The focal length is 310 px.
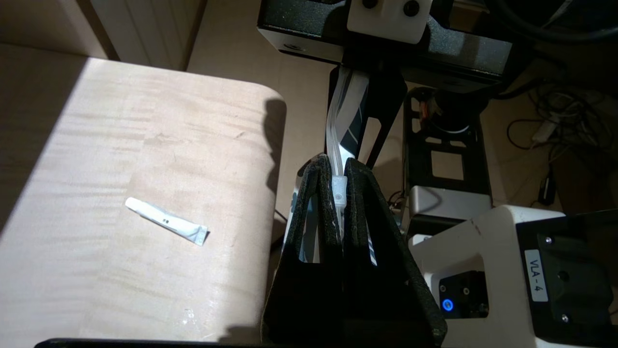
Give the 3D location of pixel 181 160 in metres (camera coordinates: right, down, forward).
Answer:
(-0.122, -0.020, 0.301)

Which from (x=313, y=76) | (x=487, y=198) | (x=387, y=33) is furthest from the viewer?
(x=313, y=76)

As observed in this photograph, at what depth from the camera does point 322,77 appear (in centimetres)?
131.5

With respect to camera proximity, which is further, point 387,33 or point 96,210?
point 96,210

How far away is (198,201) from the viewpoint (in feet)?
0.945

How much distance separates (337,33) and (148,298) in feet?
0.785

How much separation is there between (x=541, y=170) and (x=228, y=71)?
1382mm

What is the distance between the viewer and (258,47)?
132.5 cm

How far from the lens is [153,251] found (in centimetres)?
26.5

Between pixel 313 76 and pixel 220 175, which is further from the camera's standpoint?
pixel 313 76

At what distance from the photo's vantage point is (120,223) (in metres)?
0.270

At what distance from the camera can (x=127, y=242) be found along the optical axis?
0.264 metres

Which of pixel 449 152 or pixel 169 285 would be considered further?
pixel 449 152

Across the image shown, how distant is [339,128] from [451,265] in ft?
1.023

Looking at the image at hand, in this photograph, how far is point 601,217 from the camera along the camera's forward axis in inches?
9.09

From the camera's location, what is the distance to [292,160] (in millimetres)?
1145

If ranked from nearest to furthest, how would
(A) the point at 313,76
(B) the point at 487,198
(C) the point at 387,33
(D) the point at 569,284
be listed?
(C) the point at 387,33 < (D) the point at 569,284 < (B) the point at 487,198 < (A) the point at 313,76

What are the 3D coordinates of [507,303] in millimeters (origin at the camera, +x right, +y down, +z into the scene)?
(171, 105, 273)

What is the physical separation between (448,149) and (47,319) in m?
0.595

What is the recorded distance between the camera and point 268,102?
1.139 feet

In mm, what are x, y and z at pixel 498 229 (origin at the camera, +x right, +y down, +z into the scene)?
(179, 45, 300)

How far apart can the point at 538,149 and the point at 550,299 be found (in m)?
1.442

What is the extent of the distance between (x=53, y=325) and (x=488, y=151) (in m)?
1.484
